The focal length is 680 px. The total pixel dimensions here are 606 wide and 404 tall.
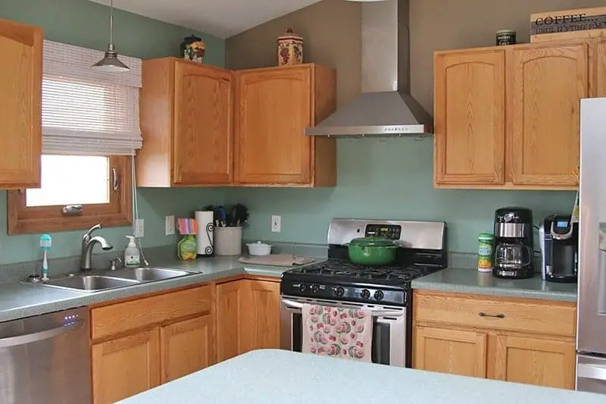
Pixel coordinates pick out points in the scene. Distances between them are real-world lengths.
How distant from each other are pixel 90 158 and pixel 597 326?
2.74 m

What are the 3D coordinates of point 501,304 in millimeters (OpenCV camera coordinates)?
(959, 493, 3287)

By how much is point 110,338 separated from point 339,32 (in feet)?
7.75

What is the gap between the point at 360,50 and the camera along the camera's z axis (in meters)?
4.26

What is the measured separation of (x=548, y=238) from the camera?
345 cm

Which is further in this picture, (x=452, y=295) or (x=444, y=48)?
(x=444, y=48)

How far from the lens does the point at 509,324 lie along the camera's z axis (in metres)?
3.27

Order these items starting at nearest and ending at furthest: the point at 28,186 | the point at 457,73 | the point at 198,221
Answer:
1. the point at 28,186
2. the point at 457,73
3. the point at 198,221

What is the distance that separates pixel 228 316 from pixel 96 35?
1743 millimetres

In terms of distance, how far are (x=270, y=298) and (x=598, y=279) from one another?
5.80ft

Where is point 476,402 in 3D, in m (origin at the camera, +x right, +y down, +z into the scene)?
(0.42, 0.48, 1.64)

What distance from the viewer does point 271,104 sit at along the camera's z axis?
4.26 metres

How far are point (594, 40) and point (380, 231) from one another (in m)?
1.60

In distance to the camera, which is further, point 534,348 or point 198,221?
point 198,221

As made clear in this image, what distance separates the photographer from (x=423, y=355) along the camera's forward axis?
11.4 feet

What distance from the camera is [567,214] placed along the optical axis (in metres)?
3.66

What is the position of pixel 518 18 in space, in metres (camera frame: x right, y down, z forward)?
(1.20, -1.02, 3.80)

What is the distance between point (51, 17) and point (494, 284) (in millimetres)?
2649

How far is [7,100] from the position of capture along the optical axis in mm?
2922

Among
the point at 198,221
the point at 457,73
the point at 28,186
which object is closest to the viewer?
the point at 28,186

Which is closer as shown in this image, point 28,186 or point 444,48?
point 28,186

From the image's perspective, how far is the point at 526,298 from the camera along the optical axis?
10.6ft

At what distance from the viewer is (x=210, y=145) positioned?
416cm
